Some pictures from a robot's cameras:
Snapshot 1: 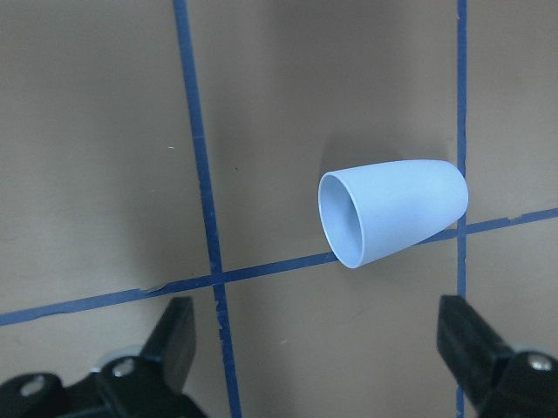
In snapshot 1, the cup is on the right.
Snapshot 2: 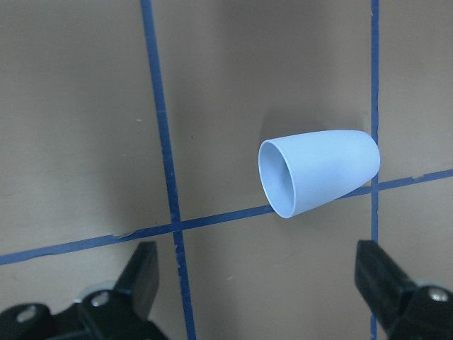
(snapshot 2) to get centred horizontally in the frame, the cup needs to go left.
